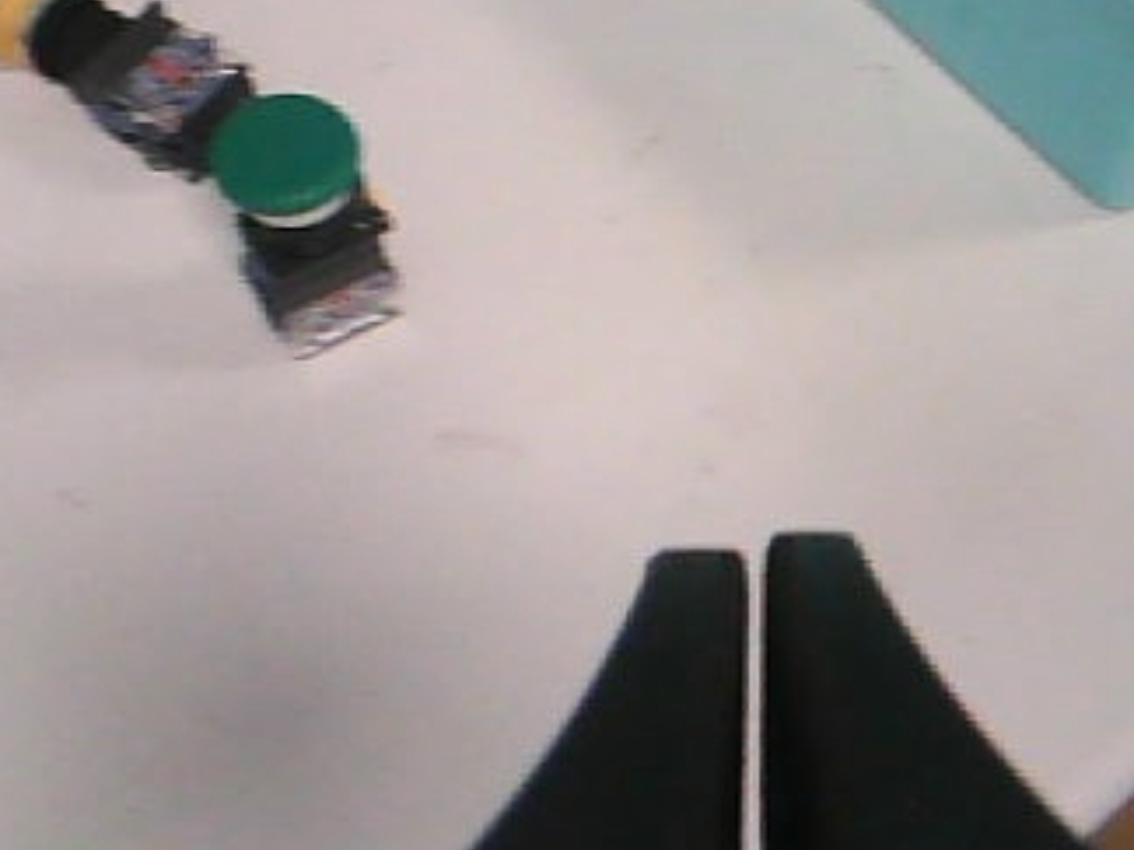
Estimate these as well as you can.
- With an aperture of 5.2 cm, is the gripper wide enough for the green button?
- Yes.
- In which direction, left or right, would the green button need to slide to be horizontally centred in this wrist-camera image?
- Right.
